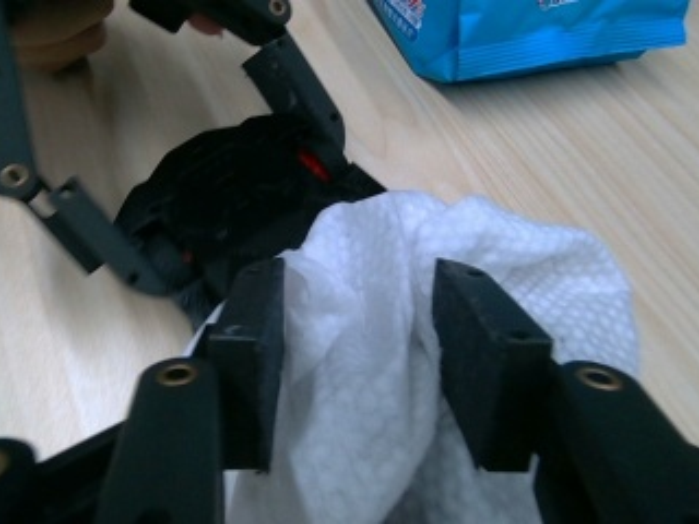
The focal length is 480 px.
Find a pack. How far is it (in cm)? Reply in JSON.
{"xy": [464, 38], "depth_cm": 17.9}
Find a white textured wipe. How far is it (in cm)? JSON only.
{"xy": [372, 463], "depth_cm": 8.1}
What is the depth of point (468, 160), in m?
0.192
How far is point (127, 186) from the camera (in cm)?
17.3
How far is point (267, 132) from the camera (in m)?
0.151
